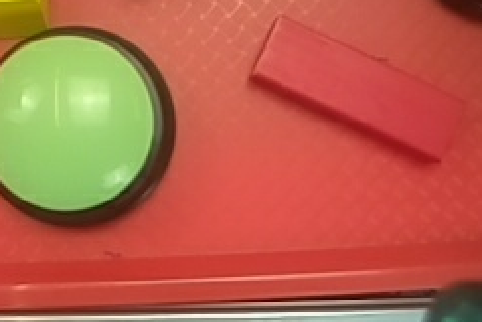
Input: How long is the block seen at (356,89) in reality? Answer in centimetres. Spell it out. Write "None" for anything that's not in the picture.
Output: nine centimetres
